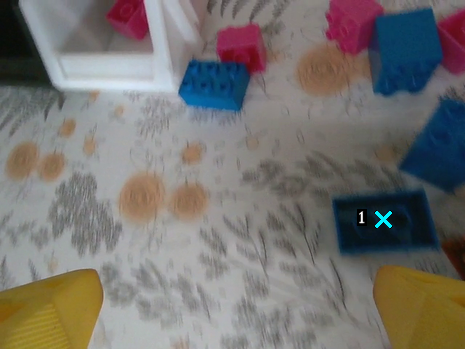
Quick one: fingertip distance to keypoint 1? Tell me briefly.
About 10.1 centimeters straight-line.
